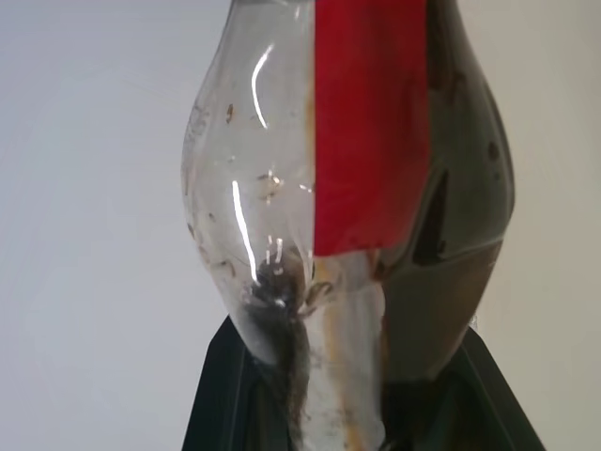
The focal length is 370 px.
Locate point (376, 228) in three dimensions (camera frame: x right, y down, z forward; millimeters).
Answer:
(11, 0, 59)

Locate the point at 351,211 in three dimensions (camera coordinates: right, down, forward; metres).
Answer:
(0.008, -0.002, 0.058)

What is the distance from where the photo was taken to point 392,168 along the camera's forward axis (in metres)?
0.061

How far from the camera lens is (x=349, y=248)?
60 millimetres

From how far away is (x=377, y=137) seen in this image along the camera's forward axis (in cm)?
6.3

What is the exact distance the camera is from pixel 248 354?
0.064 m

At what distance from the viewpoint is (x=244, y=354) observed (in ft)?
0.211

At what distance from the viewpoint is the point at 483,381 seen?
6.5cm

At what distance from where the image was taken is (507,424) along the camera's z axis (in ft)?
0.199

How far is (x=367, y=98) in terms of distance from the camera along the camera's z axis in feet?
0.218

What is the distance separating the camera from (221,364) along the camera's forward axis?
0.215 feet

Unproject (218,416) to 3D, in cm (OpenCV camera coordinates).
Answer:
(-1.3, 2.9, 5.7)
